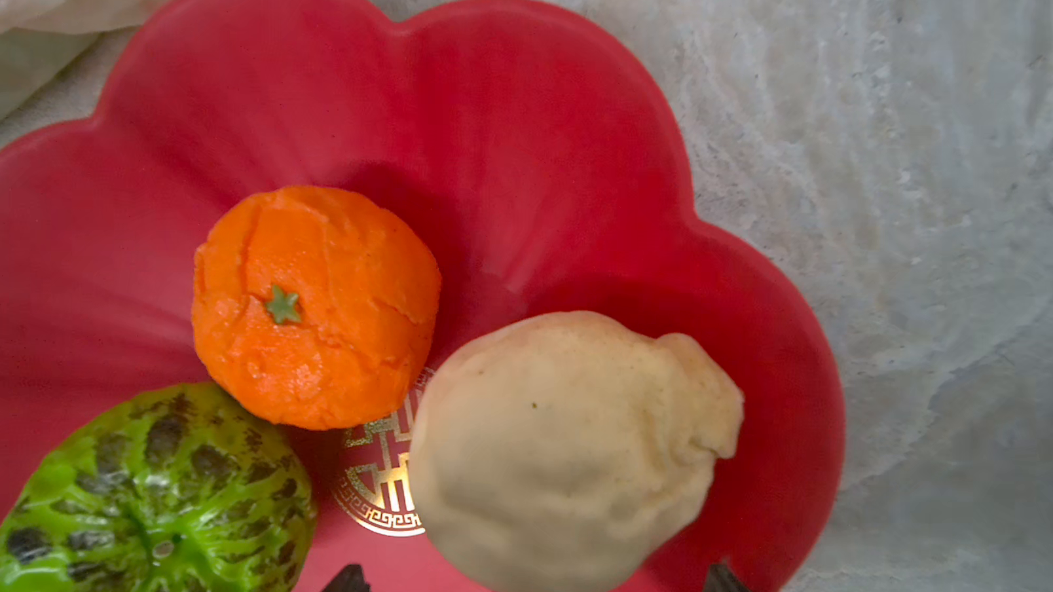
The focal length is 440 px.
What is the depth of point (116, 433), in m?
0.11
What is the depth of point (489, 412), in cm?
10.3
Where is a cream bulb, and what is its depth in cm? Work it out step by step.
Position in the image: (565, 454)
Endpoints: (415, 422), (707, 493)
Span in the image = √((707 - 415)² + (493 - 422)²) = 301 px
Physical span ≈ 7.5 cm
Depth = focal length × physical span / span in the image = 440 × 7.5 / 301 = 11.0 cm
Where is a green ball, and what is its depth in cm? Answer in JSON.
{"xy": [143, 540], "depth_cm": 10.8}
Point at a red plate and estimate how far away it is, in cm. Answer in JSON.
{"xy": [537, 86], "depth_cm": 11.9}
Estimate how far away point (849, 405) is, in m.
0.15
